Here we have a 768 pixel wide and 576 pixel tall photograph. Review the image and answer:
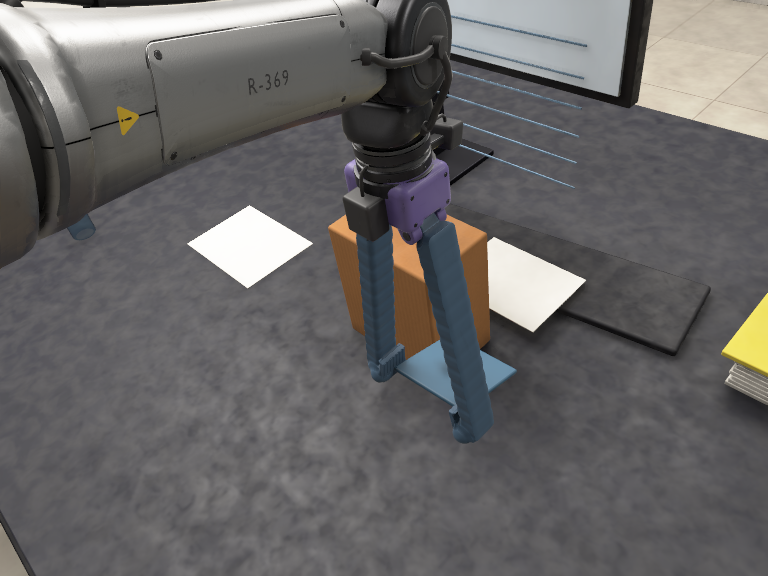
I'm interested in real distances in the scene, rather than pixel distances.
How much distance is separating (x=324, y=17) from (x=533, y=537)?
936 millimetres

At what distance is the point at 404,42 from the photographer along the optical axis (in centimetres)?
40.6

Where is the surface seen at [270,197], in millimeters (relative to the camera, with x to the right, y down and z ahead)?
(-342, -273, 1892)

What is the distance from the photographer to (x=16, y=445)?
133.3 cm

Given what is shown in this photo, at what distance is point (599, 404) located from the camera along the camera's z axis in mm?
1212

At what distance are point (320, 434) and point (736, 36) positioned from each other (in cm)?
389.4

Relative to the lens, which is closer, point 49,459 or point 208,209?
point 49,459

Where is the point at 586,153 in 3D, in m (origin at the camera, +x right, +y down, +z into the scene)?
(0.592, -0.393, 1.834)

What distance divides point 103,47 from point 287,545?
1.008 metres

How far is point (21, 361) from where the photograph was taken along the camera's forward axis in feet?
4.983

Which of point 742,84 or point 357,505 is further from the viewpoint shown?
point 742,84

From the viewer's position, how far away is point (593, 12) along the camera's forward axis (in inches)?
49.90

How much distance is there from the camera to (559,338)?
52.93 inches

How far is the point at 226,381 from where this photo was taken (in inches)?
54.47

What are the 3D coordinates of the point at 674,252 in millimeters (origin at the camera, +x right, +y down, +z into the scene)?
(688, -84, 1487)

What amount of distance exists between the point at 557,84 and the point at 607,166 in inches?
16.83

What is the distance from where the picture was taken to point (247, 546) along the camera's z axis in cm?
110.0

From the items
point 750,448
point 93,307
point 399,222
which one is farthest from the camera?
point 93,307

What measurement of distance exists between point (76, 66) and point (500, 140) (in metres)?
1.822

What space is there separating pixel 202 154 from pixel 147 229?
5.479 feet

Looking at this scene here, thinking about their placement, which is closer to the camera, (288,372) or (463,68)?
(288,372)

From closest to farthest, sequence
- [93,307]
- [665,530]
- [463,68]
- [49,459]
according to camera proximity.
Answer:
[665,530] < [49,459] < [93,307] < [463,68]

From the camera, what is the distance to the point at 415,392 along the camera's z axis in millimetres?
1292
